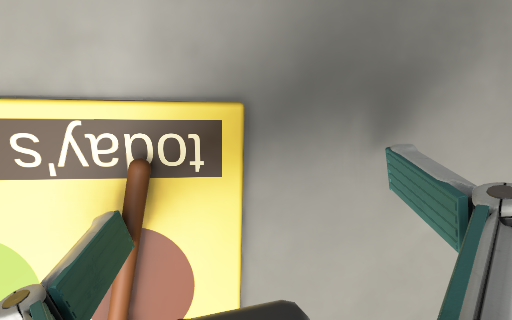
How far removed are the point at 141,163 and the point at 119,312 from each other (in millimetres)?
97

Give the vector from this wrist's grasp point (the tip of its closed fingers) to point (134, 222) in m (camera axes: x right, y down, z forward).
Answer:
(-0.067, 0.014, 0.006)

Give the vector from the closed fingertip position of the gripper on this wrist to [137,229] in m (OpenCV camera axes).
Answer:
(-0.067, 0.019, 0.009)

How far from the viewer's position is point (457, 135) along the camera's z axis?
0.206 meters

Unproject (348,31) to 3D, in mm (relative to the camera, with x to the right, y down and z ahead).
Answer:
(52, -72, 177)

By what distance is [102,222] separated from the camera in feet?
0.521

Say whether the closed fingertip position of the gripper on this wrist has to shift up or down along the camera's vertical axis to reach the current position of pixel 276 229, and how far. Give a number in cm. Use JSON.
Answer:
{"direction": "down", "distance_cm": 2.6}

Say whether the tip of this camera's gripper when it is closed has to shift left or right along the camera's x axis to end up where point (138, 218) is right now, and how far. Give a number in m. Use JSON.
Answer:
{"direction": "left", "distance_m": 0.066}

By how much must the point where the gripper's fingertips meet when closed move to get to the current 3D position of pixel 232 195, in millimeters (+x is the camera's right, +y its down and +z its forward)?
(-13, 1, 21)

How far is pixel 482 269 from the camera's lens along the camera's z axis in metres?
0.079

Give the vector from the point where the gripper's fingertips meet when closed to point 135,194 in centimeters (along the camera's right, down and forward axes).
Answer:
(-6.5, -0.2, 0.1)

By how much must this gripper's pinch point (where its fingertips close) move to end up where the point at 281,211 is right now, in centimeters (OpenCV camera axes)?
(1.8, 1.3, 3.6)

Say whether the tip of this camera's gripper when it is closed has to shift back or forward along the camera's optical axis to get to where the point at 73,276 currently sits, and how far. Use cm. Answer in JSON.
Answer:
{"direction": "back", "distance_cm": 4.5}

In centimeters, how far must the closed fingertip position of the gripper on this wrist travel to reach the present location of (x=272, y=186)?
3.2

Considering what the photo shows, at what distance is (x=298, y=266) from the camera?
22.3 cm

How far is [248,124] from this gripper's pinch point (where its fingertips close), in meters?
0.044

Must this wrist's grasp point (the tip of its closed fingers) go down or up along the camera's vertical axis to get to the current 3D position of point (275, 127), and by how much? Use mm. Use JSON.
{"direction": "up", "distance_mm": 40}

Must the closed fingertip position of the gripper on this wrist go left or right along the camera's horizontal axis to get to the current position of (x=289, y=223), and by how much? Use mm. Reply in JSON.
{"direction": "right", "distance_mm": 24}
